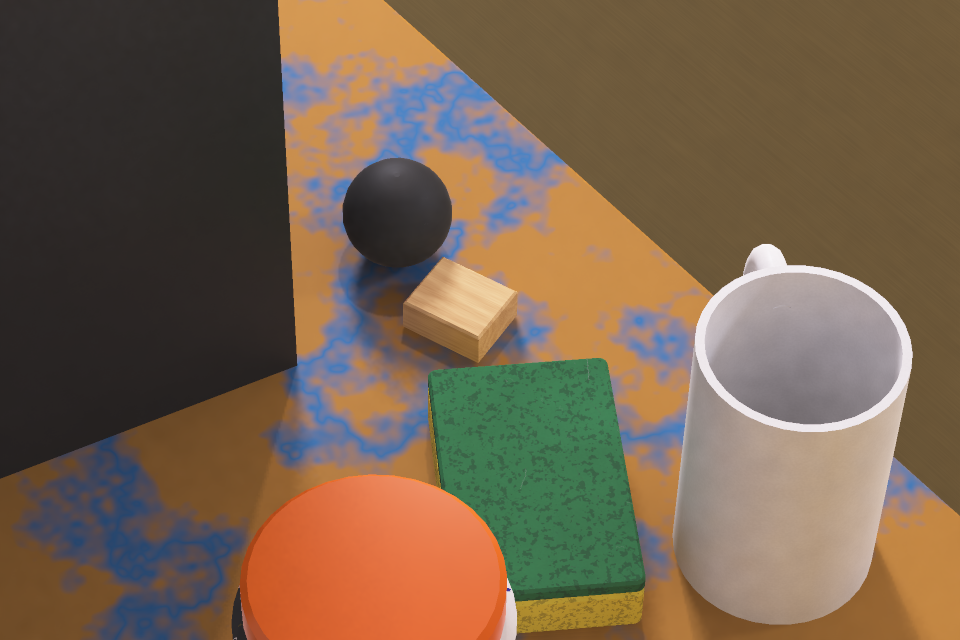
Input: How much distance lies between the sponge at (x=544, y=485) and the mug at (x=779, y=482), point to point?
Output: 9.5 cm
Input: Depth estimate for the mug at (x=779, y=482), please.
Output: 87.8 cm
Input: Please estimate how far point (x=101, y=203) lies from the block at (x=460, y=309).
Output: 15.9 cm
